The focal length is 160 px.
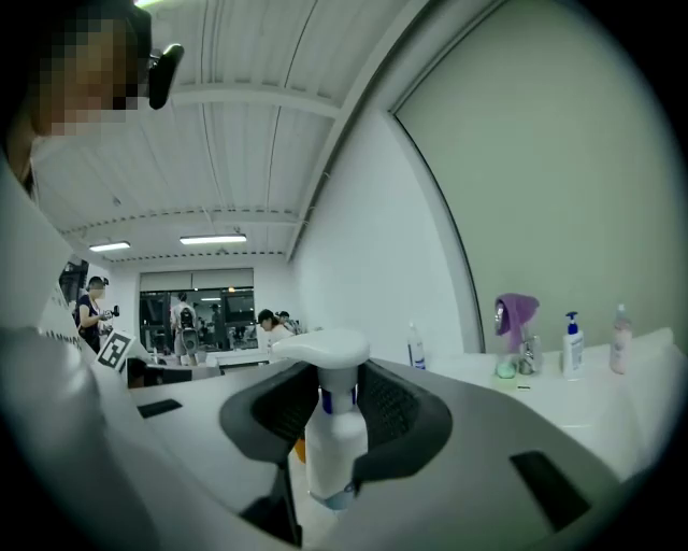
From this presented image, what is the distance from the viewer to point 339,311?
5.766 feet

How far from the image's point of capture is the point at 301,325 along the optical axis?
154.02 inches

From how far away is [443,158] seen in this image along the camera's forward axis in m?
0.722

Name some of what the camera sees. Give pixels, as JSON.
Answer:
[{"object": "white spray bottle", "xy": [337, 441]}]

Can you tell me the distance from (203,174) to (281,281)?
10.534 ft

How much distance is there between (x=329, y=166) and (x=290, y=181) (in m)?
0.620

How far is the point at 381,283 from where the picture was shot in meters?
1.083

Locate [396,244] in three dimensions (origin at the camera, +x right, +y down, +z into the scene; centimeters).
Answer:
(34.0, -19.8, 92.9)

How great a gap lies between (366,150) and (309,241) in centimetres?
194.5

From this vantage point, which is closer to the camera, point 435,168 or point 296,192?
point 435,168

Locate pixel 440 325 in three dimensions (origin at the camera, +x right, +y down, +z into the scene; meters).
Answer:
(0.470, 0.221, 0.669)

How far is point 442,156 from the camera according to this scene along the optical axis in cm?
72.6

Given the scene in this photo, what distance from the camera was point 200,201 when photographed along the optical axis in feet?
6.283

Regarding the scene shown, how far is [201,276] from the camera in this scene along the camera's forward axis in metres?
3.827

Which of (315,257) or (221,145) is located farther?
(315,257)

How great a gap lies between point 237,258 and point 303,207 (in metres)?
2.952

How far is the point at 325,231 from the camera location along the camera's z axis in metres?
2.069

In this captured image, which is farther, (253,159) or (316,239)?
(316,239)
